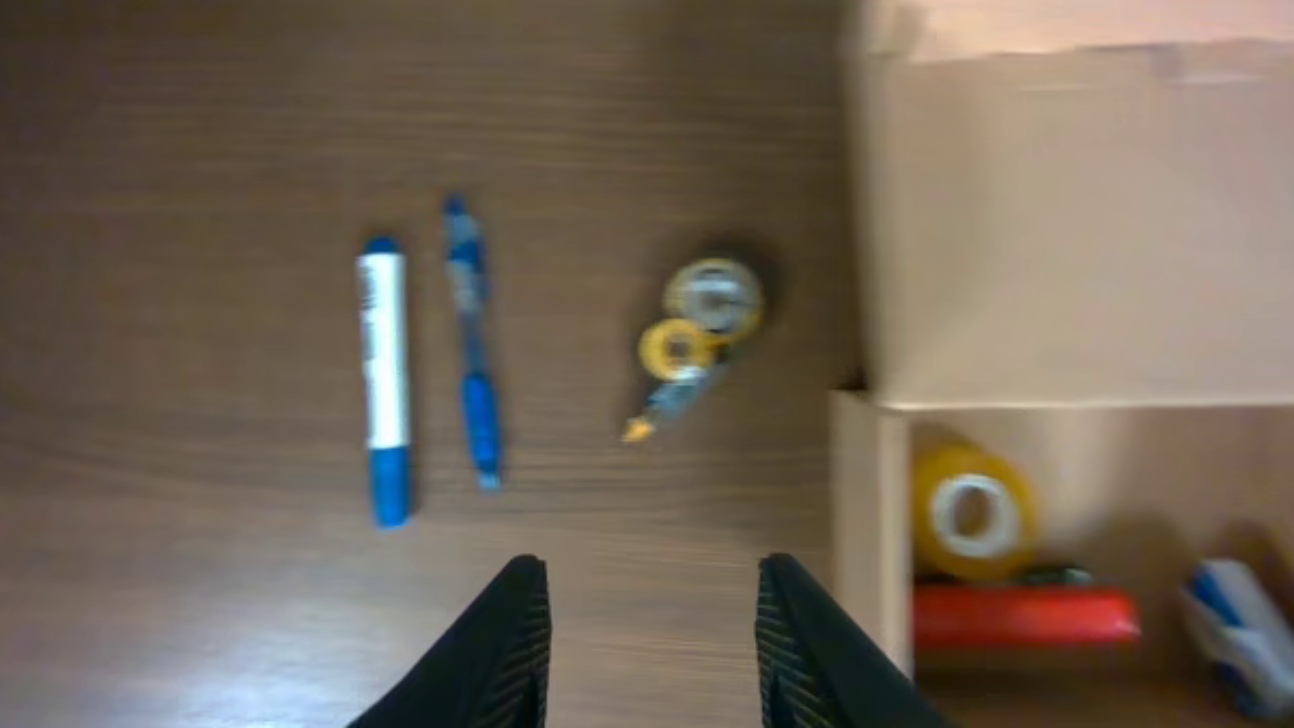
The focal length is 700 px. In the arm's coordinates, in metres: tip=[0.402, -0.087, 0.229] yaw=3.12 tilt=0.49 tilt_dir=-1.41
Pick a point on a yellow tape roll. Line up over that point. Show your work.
Yellow tape roll: pixel (974, 498)
Going straight down, the gripper lands at: (706, 425)
Offset right in the picture ≈ 0.121 m
Offset up in the picture ≈ -0.029 m
Picture right, in the arm's axes = (cos(yaw), sin(yaw)) = (cos(3.12), sin(3.12)) = (-1.000, 0.022)
Picture up, in the arm's axes = (-sin(yaw), cos(yaw)) = (-0.022, -1.000)
Move = offset right · picture right + offset up · picture up = 0.121 · (-1.000, 0.022) + (-0.029) · (-0.022, -1.000) = (-0.120, 0.032) m
Target = tip + move = (0.402, -0.087) + (-0.120, 0.032) = (0.282, -0.055) m
Distance to move = √((-0.120)² + 0.032²) = 0.124 m
Already lined up (within 0.02 m)? 0.124 ≥ 0.02, so no
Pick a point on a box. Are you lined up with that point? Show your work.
Box: pixel (1103, 93)
Going straight down, the gripper lands at: (706, 425)
Offset right in the picture ≈ 0.140 m
Offset up in the picture ≈ 0.127 m
Picture right, in the arm's axes = (cos(yaw), sin(yaw)) = (cos(3.12), sin(3.12)) = (-1.000, 0.022)
Picture up, in the arm's axes = (-sin(yaw), cos(yaw)) = (-0.022, -1.000)
Move = offset right · picture right + offset up · picture up = 0.140 · (-1.000, 0.022) + 0.127 · (-0.022, -1.000) = (-0.143, -0.124) m
Target = tip + move = (0.402, -0.087) + (-0.143, -0.124) = (0.259, -0.211) m
Distance to move = √((-0.143)² + (-0.124)²) = 0.189 m
Lined up (within 0.02 m)? 0.189 ≥ 0.02, so no
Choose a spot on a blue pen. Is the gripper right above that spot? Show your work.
Blue pen: pixel (461, 231)
Going straight down, the gripper lands at: (706, 425)
Offset right in the picture ≈ -0.119 m
Offset up in the picture ≈ 0.091 m
Picture right, in the arm's axes = (cos(yaw), sin(yaw)) = (cos(3.12), sin(3.12)) = (-1.000, 0.022)
Picture up, in the arm's axes = (-sin(yaw), cos(yaw)) = (-0.022, -1.000)
Move = offset right · picture right + offset up · picture up = -0.119 · (-1.000, 0.022) + 0.091 · (-0.022, -1.000) = (0.117, -0.094) m
Target = tip + move = (0.402, -0.087) + (0.117, -0.094) = (0.519, -0.181) m
Distance to move = √(0.117² + (-0.094)²) = 0.150 m
Lined up (within 0.02 m)? 0.150 ≥ 0.02, so no
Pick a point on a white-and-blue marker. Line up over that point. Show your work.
White-and-blue marker: pixel (382, 261)
Going straight down, the gripper lands at: (706, 425)
Offset right in the picture ≈ -0.154 m
Offset up in the picture ≈ 0.076 m
Picture right, in the arm's axes = (cos(yaw), sin(yaw)) = (cos(3.12), sin(3.12)) = (-1.000, 0.022)
Picture up, in the arm's axes = (-sin(yaw), cos(yaw)) = (-0.022, -1.000)
Move = offset right · picture right + offset up · picture up = -0.154 · (-1.000, 0.022) + 0.076 · (-0.022, -1.000) = (0.152, -0.079) m
Target = tip + move = (0.402, -0.087) + (0.152, -0.079) = (0.554, -0.166) m
Distance to move = √(0.152² + (-0.079)²) = 0.171 m
Already lined up (within 0.02 m)? 0.171 ≥ 0.02, so no
